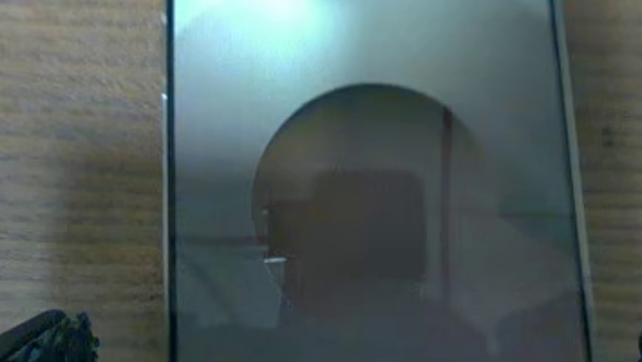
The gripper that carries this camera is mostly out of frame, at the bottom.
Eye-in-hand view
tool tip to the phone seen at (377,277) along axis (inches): 0.6
